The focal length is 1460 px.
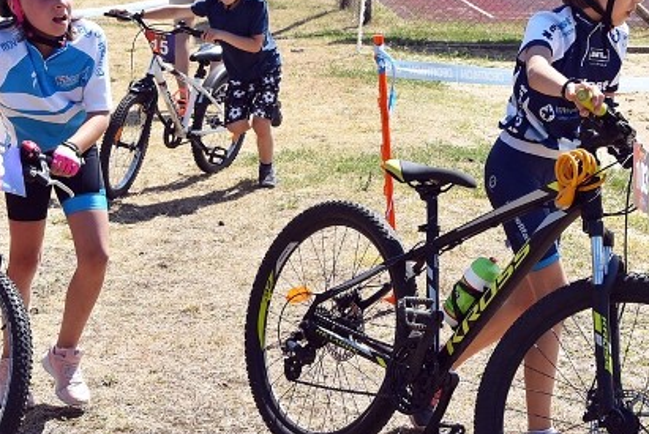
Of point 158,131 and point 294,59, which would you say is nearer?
point 158,131

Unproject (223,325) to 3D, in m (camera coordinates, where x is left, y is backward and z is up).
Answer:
(0.43, -6.24, -0.46)

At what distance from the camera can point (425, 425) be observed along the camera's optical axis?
4589mm

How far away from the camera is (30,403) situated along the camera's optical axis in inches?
214

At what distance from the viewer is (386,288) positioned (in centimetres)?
468

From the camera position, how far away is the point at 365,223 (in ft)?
15.5

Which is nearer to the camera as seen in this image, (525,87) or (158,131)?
(525,87)

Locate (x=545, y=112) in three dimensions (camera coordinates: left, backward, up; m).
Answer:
(-0.68, -4.45, 0.32)

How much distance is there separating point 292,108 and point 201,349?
5.39m

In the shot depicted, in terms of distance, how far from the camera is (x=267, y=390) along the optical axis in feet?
16.5

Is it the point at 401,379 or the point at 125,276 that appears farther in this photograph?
the point at 125,276

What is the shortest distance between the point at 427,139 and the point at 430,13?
8.88 m

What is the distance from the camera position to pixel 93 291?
5111 mm

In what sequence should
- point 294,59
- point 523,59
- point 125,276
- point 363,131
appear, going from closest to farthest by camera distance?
point 523,59
point 125,276
point 363,131
point 294,59

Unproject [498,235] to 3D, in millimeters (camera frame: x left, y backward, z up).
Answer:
(-918, -7682, -101)

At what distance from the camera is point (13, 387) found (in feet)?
14.1

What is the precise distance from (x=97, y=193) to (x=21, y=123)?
0.36 m

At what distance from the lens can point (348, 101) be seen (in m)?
11.4

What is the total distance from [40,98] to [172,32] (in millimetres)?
3591

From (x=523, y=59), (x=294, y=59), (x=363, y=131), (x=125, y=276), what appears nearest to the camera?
(x=523, y=59)

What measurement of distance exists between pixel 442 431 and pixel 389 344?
0.33m

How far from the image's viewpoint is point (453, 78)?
28.4ft

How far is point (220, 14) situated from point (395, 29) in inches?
302
